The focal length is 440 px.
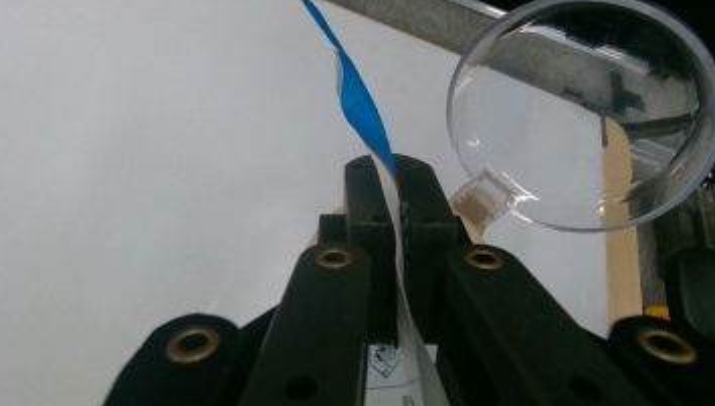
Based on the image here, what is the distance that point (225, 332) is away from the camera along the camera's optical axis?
0.06 metres

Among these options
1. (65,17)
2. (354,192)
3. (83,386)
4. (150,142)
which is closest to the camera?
(354,192)

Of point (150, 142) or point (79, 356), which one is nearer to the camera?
point (79, 356)

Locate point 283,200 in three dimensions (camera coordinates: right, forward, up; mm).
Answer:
(-45, 266, 1)

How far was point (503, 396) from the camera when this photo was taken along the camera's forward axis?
0.189 feet

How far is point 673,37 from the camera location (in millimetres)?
120

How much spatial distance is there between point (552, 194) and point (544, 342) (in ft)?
0.95

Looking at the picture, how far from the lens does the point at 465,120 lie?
0.503 ft

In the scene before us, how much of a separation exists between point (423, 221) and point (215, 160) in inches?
7.99

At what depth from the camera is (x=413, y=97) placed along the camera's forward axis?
33.0 centimetres

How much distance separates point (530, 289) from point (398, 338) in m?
0.03

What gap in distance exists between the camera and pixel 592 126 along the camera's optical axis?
14.56 inches

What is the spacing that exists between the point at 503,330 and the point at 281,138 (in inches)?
9.51

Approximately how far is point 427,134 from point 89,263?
0.23 m

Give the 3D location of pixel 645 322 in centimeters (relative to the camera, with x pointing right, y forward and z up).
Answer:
(4.4, 6.6, -1.8)

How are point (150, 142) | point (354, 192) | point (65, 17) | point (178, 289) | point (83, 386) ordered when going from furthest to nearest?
point (65, 17) → point (150, 142) → point (178, 289) → point (83, 386) → point (354, 192)

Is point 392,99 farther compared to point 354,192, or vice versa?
point 392,99

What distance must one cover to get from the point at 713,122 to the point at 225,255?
0.22 meters

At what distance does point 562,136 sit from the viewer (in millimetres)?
353

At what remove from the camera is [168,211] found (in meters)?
0.25

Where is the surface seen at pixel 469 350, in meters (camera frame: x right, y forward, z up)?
(0.017, 0.068, -0.023)

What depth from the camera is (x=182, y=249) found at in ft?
0.78

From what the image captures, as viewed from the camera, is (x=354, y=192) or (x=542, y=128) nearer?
(x=354, y=192)
